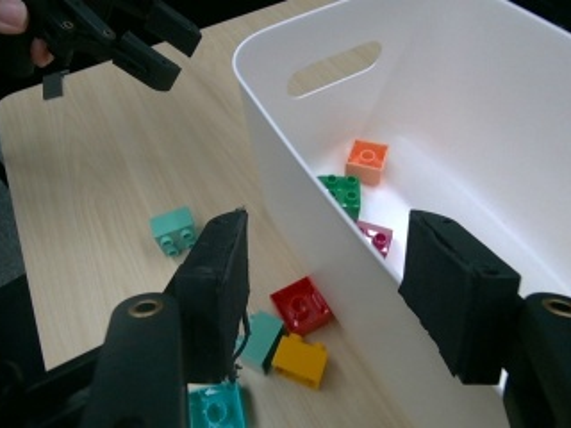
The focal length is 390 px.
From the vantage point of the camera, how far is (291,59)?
0.853 ft

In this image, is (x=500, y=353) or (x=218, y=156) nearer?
(x=500, y=353)

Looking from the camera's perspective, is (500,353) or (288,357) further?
(288,357)

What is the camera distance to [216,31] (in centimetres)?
50.4

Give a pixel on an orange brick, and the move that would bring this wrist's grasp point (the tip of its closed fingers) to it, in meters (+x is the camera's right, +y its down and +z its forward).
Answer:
(368, 161), offset (0.060, -0.052, 0.219)

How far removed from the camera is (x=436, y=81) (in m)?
0.309

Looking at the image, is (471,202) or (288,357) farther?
(471,202)

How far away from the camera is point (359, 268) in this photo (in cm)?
17.3

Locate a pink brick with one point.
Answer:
[375, 236]

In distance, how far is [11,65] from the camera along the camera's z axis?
29.0 cm

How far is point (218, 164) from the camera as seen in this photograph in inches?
14.76

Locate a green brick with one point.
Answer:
(341,193)

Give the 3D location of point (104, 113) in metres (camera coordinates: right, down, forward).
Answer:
(-0.197, -0.110, 0.425)

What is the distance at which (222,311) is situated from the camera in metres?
0.073

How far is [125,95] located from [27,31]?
17.9 cm

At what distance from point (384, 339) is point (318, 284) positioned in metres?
0.080

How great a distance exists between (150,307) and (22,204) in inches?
14.38

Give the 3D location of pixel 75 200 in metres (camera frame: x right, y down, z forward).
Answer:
(-0.193, -0.012, 0.359)

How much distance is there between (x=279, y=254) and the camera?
0.318 m

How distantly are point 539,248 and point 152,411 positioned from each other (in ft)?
1.055
